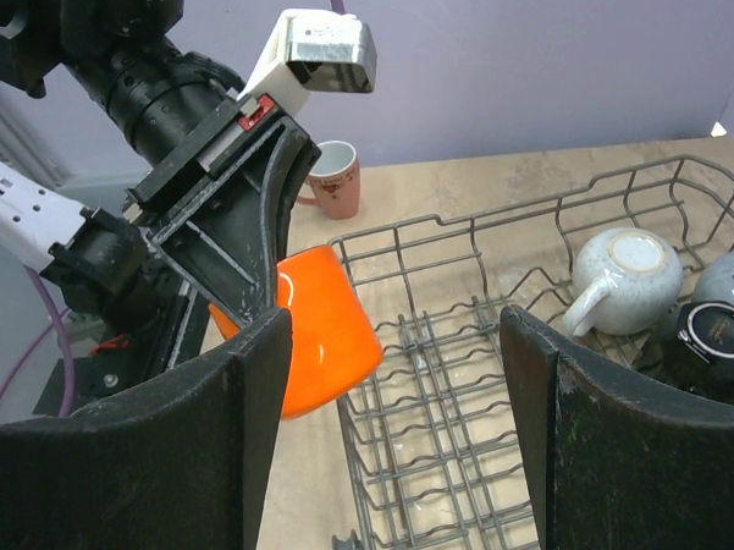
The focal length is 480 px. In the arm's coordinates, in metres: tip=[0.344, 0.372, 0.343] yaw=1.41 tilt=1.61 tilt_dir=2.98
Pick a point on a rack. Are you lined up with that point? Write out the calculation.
Rack: pixel (432, 455)
Where the gripper would land if lowered straight down: (439, 536)
Gap right in the picture: about -0.003 m
Gap up in the picture: about 0.066 m
Picture right, in the arm's axes = (cos(yaw), sin(yaw)) = (cos(1.41), sin(1.41)) = (0.160, 0.987)
Picture up, in the arm's axes = (-sin(yaw), cos(yaw)) = (-0.987, 0.160)
Move = gap right * picture right + gap up * picture up = -0.003 * (0.160, 0.987) + 0.066 * (-0.987, 0.160) = (-0.066, 0.008) m
Goal = tip + move = (0.344, 0.372) + (-0.066, 0.008) = (0.278, 0.380) m
Distance to move = sqrt((-0.066)^2 + 0.008^2) = 0.066 m
Lined up (within 0.02 m)? 0.066 >= 0.02, so no
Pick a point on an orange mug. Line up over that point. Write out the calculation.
Orange mug: pixel (337, 351)
Where the gripper would land if lowered straight down: (439, 536)
Gap right in the picture: about -0.048 m
Gap up in the picture: about 0.059 m
Picture right, in the arm's axes = (cos(yaw), sin(yaw)) = (cos(1.41), sin(1.41)) = (0.160, 0.987)
Picture up, in the arm's axes = (-sin(yaw), cos(yaw)) = (-0.987, 0.160)
Move = gap right * picture right + gap up * picture up = -0.048 * (0.160, 0.987) + 0.059 * (-0.987, 0.160) = (-0.066, -0.038) m
Goal = tip + move = (0.344, 0.372) + (-0.066, -0.038) = (0.278, 0.334) m
Distance to move = sqrt((-0.066)^2 + (-0.038)^2) = 0.076 m
Already lined up (within 0.02 m)? 0.076 >= 0.02, so no
